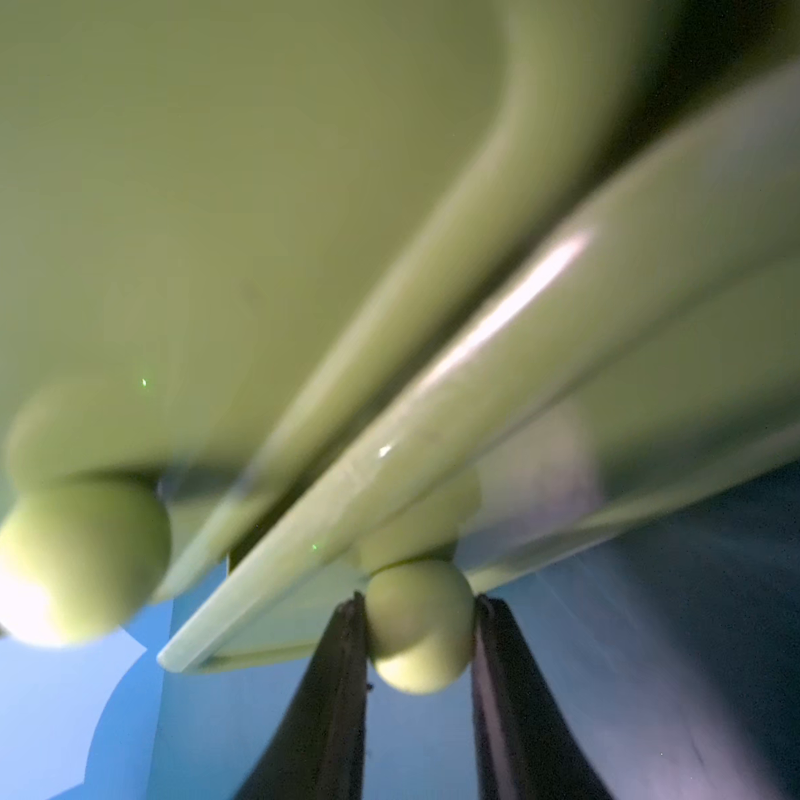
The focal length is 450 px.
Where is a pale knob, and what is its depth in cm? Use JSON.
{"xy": [79, 554], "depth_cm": 5.8}
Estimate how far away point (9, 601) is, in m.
0.056
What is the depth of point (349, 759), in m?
0.066
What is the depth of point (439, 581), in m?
0.088
